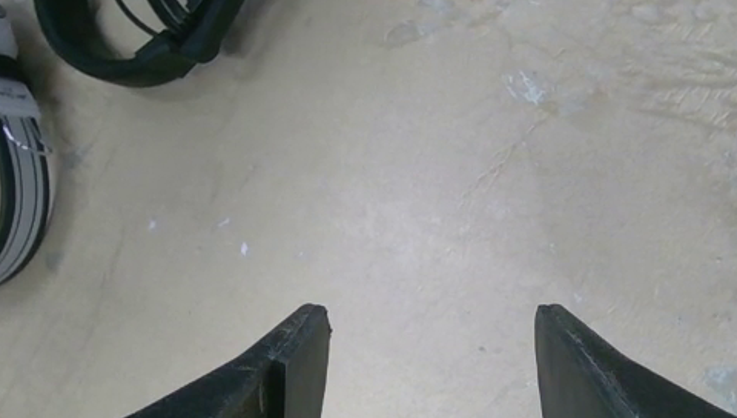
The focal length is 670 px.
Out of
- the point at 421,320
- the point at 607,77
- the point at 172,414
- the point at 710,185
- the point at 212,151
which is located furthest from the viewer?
the point at 212,151

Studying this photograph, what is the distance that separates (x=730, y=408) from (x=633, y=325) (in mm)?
53

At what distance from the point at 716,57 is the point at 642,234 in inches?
3.46

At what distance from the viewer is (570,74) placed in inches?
12.76

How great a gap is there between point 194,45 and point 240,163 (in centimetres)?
7.0

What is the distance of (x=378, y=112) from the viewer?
0.369m

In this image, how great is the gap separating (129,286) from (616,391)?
0.386 metres

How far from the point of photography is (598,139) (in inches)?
12.32

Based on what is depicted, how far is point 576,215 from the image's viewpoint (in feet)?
1.021

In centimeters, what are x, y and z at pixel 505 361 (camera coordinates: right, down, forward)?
(6.7, 7.4, 31.4)

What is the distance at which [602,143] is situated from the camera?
31.2 centimetres

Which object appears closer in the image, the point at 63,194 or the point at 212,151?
the point at 212,151

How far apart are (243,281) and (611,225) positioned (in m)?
0.208

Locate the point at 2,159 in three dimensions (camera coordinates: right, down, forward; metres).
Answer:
(-0.222, -0.029, 0.431)

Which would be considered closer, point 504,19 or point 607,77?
point 607,77

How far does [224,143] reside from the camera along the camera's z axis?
0.413m

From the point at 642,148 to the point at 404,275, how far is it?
13.3 cm

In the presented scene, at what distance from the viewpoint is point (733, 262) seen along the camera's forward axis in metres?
0.277

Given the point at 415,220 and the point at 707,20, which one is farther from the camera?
the point at 415,220

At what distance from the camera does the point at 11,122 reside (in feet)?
1.457

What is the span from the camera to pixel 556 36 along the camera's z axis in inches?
13.03

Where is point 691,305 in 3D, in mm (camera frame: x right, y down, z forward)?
(144, 42, 281)

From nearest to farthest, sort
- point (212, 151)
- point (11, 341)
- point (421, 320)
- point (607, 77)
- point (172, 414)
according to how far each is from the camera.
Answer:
1. point (172, 414)
2. point (607, 77)
3. point (421, 320)
4. point (212, 151)
5. point (11, 341)
